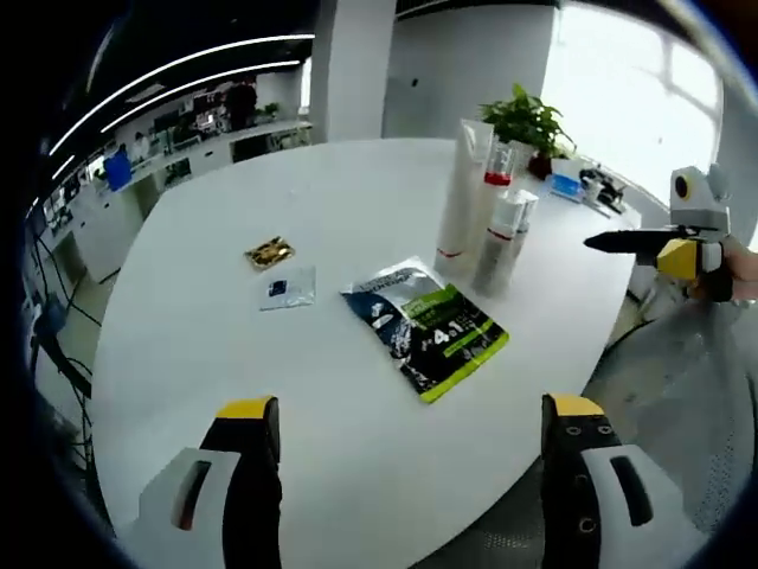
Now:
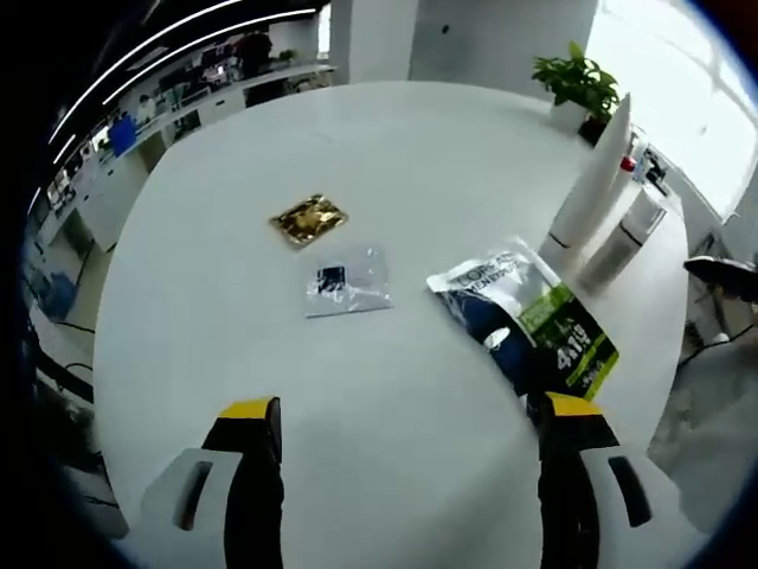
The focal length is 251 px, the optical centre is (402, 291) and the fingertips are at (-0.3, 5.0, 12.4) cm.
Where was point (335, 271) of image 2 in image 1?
[281, 283]
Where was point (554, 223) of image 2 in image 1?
[438, 239]
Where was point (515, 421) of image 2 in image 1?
[400, 388]
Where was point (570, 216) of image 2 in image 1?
[445, 228]
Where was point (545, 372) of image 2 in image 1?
[422, 345]
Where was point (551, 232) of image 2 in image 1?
[437, 247]
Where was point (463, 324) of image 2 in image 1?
[359, 313]
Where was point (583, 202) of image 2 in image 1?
[452, 216]
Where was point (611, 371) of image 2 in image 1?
[501, 349]
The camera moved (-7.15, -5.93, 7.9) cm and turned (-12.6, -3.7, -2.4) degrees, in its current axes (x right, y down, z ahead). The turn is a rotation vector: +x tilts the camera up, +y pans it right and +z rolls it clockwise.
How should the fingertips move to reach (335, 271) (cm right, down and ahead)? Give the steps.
In image 1: (281, 283)
Lens distortion: small
Corrected for the turn = (281, 283) rotated by (12.6, 3.7, 2.4) degrees = (298, 223)
Shift in y = 223 - 271 = -48 px
Pixels from centre = 223 - 291 = -68 px
Depth = (focal length * move down - pixels from centre * move ahead) / shift = (251 * (-5.93) - (-68) * 7.9) / (-48) = (-1488.43 - (-537.2)) / (-48) = -951.23 / (-48) = 19.8 cm
Right of the camera ~ -5.5 cm
Down from the camera ~ -1.7 cm
From the fingertips = (right, down, depth) - fingertips = (-5.5, -1.7, 19.8) - (-0.3, 5.0, 12.4) = (-5.2, -6.7, 7.4) cm
Between the fingers? no
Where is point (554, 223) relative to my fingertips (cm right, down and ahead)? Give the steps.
In image 1: (438, 239)
Lens distortion: too large to triangulate
Estimated depth ~ 18.9 cm
Right of the camera ~ 13.6 cm
Down from the camera ~ -6.1 cm
From the fingertips = (right, down, depth) - fingertips = (13.6, -6.1, 18.9) - (-0.3, 5.0, 12.4) = (13.9, -11.1, 6.5) cm
Between the fingers? no
